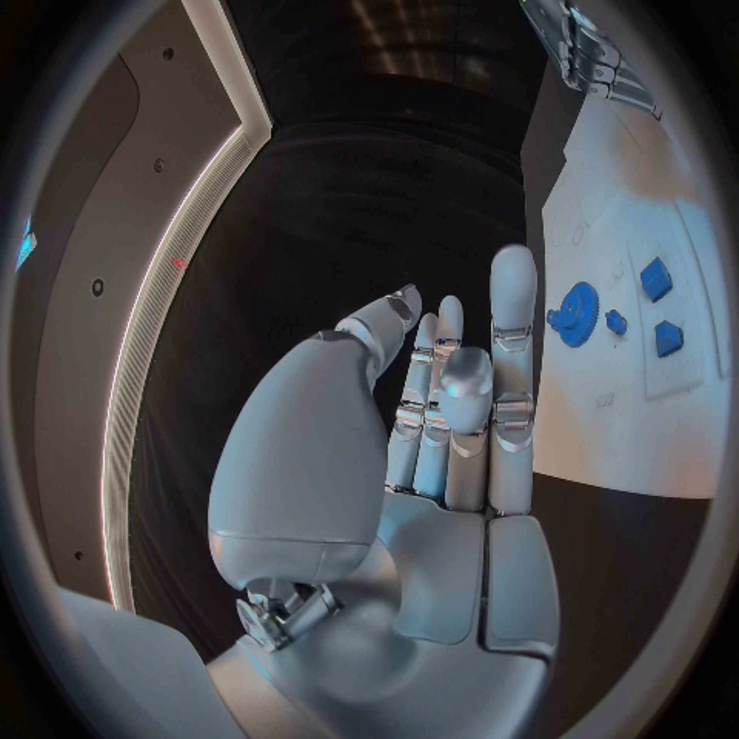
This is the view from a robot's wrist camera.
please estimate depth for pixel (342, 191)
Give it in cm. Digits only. 75
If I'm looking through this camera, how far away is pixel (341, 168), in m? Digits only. 0.79
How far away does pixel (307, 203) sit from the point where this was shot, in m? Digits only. 0.78
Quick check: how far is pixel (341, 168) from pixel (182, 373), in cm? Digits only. 105
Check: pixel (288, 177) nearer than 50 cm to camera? no
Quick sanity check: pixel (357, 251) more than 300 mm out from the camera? yes
